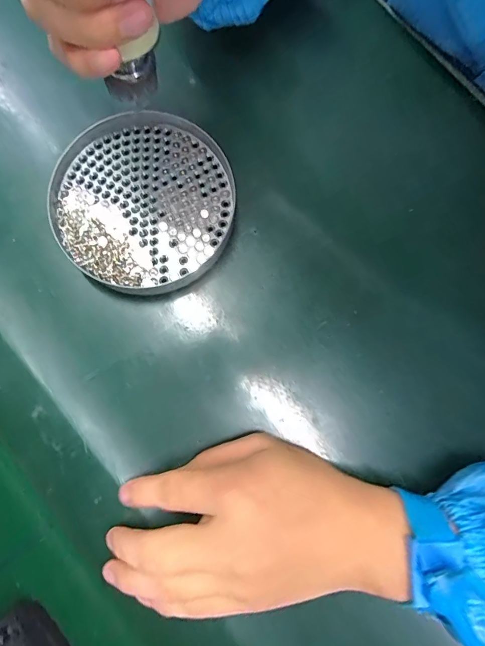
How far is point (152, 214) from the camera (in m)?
0.24
